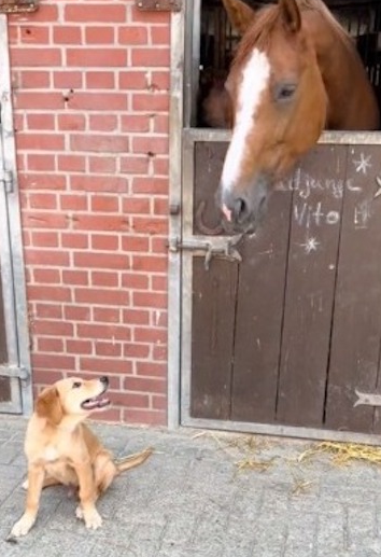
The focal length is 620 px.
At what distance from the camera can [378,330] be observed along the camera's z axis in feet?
10.5

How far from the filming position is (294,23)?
2.48 metres

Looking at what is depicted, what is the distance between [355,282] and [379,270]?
0.42 feet

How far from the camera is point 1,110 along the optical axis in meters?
3.13

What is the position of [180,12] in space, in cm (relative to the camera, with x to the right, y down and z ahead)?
(-5, -125, 288)

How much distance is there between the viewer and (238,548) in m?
2.63

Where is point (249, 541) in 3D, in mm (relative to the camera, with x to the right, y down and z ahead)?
(254, 1136, 2670)

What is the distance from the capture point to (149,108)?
303cm

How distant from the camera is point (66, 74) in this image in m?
3.05

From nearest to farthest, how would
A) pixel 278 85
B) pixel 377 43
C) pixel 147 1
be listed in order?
pixel 278 85, pixel 147 1, pixel 377 43

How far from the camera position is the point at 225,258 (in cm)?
321

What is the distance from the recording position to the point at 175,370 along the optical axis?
3.43 meters

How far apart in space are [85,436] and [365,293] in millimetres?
1556

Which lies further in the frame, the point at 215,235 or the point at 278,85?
the point at 215,235

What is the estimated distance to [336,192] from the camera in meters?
3.02

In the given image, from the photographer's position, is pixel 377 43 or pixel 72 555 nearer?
pixel 72 555

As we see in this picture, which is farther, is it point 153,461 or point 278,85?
point 153,461

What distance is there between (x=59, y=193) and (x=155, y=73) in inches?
31.4

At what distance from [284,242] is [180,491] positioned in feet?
4.39

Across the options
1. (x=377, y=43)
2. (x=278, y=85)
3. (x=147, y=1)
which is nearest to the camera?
(x=278, y=85)

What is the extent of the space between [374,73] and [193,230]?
3.24m

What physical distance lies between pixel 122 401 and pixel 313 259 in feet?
4.49

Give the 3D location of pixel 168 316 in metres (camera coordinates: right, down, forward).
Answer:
(-0.12, 0.20, 3.34)
